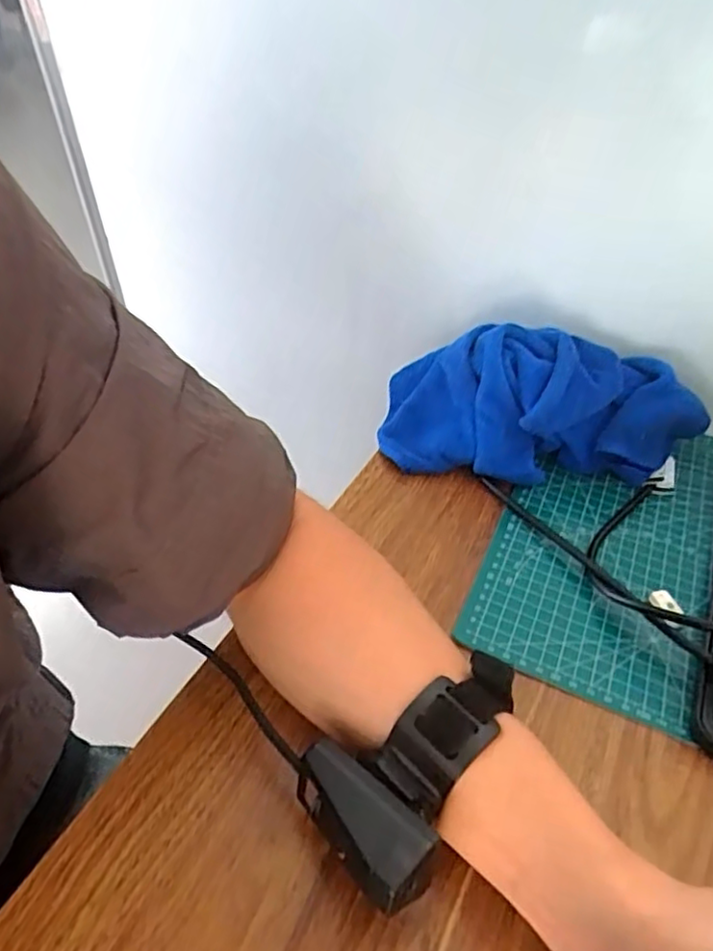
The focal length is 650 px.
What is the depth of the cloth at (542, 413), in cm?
49.1
